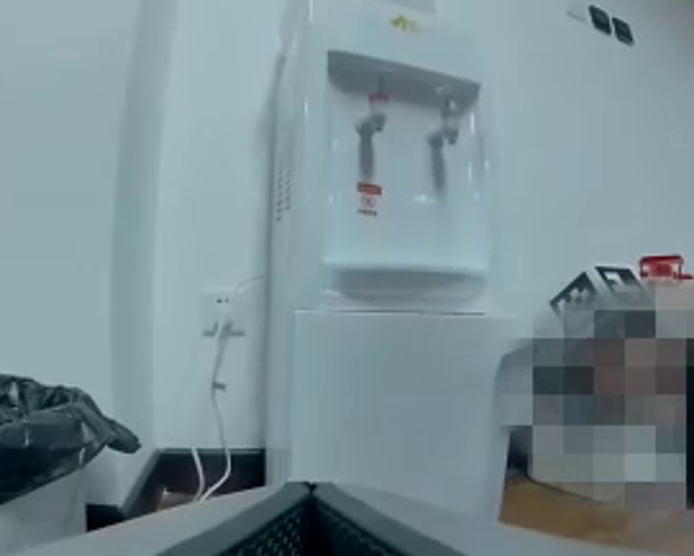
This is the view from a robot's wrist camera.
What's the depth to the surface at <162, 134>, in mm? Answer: 699 millimetres.
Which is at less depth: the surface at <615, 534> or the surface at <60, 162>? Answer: The surface at <60, 162>.
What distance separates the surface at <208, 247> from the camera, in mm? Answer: 718 millimetres.
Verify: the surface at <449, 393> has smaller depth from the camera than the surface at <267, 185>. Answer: Yes.
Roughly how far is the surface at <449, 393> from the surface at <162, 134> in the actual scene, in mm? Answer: 699 millimetres.
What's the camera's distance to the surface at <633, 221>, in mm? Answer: 1015 millimetres.
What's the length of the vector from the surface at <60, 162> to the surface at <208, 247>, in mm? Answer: 320 millimetres.
